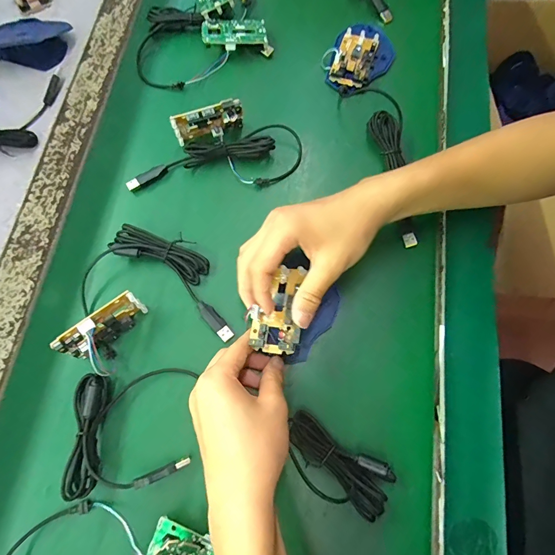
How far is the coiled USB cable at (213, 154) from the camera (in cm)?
38.6
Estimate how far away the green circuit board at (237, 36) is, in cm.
43.9
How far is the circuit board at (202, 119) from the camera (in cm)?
38.8
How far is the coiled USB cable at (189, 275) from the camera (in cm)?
35.3
